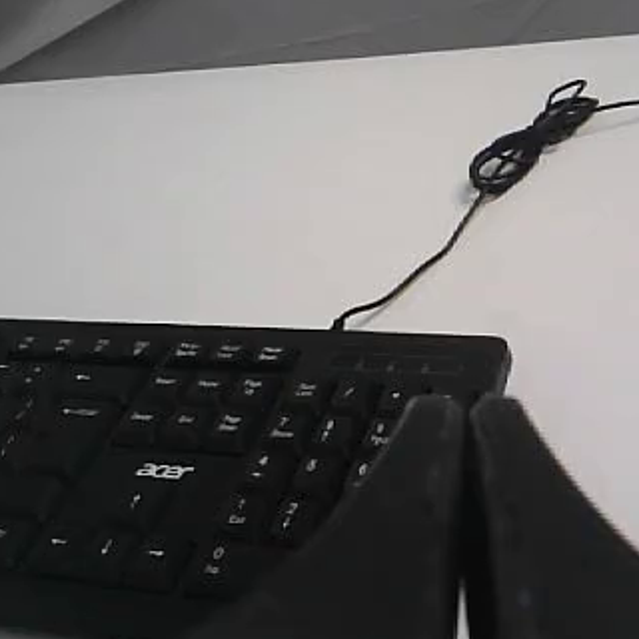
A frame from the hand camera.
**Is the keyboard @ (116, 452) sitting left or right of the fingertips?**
left

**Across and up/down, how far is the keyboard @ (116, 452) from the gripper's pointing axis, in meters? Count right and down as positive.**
[-0.12, 0.13]

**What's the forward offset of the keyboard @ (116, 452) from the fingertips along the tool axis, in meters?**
0.22

